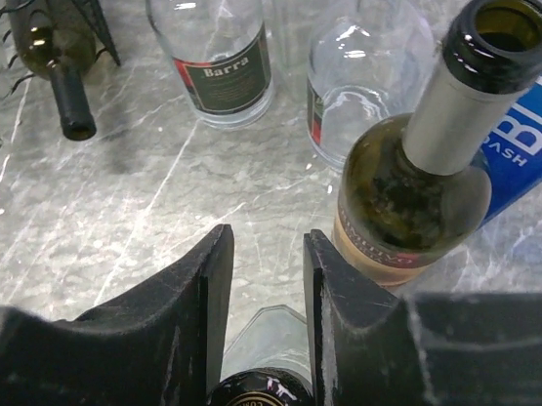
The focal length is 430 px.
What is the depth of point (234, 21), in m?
0.320
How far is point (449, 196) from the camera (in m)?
0.184
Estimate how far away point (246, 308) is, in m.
0.373
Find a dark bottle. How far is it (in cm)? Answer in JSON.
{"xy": [52, 33], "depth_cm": 41.1}
